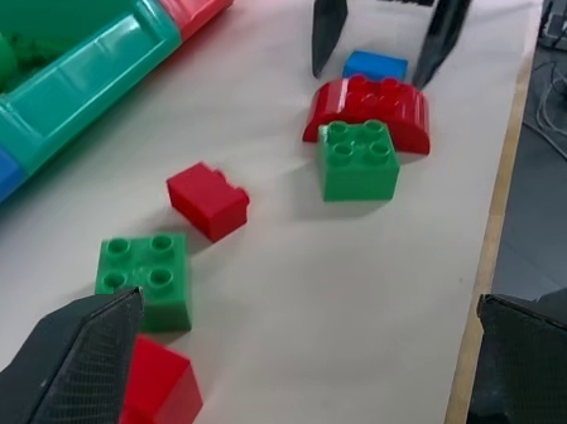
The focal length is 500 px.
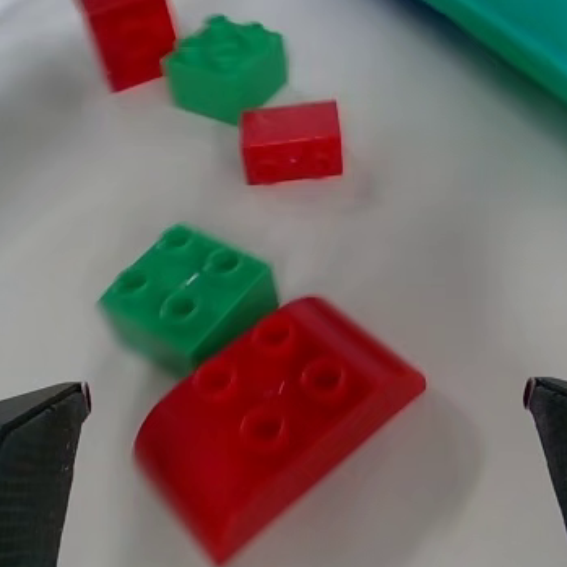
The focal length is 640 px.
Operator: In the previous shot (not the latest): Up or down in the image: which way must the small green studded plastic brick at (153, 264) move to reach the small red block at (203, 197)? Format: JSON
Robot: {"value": "up"}
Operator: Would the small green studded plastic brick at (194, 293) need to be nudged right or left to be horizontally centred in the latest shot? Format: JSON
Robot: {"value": "right"}
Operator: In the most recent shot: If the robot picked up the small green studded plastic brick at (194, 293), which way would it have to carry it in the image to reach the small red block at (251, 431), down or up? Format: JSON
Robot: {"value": "down"}
